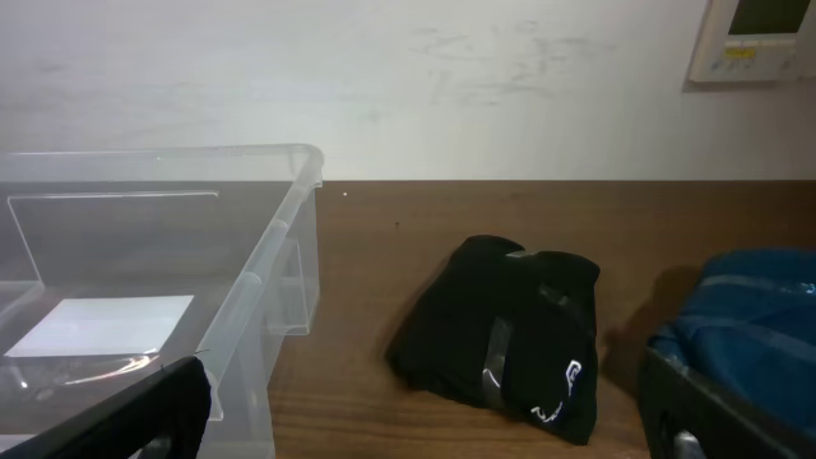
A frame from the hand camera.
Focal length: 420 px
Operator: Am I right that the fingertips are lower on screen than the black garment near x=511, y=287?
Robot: yes
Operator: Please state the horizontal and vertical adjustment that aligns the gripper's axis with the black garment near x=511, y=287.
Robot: right 7.9 cm / down 9.8 cm
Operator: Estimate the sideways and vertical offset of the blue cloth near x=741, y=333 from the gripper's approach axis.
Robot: right 21.7 cm / down 10.1 cm
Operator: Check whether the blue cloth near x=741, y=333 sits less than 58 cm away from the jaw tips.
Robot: yes
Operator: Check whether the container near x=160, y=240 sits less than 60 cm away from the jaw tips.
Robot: yes
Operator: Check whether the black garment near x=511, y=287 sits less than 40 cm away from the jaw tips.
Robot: yes
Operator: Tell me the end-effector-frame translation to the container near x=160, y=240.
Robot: left 23.3 cm / down 10.1 cm / forward 27.6 cm
